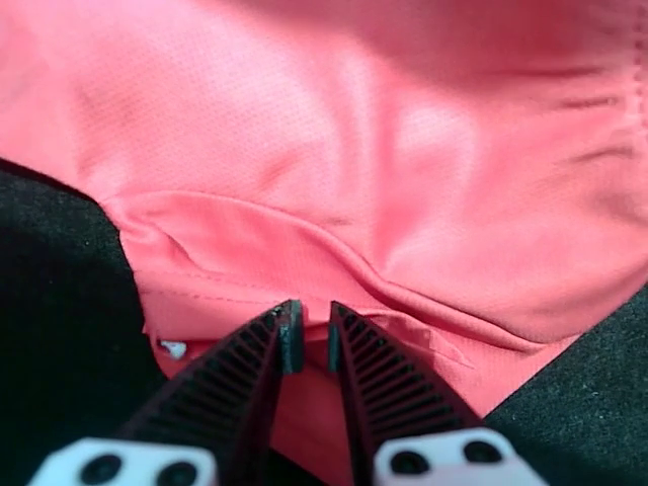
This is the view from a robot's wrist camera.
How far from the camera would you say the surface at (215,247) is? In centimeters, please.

14.5 cm

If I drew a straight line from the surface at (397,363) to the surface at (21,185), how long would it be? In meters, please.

0.133 m

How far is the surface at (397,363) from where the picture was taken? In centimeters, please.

10.2 cm

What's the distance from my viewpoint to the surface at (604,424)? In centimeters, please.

17.9 cm

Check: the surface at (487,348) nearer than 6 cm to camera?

No

